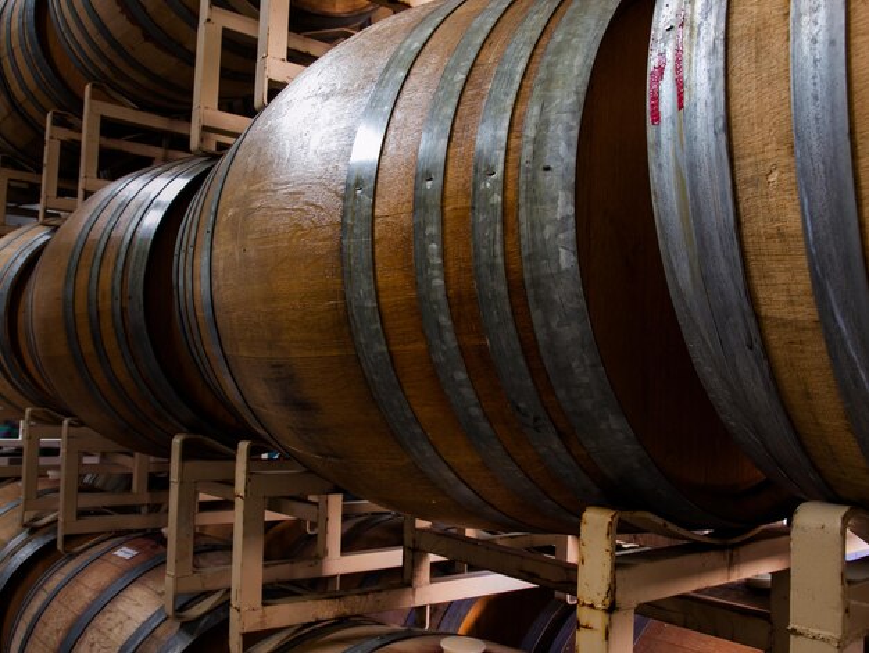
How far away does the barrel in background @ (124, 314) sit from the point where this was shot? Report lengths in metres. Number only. 3.24
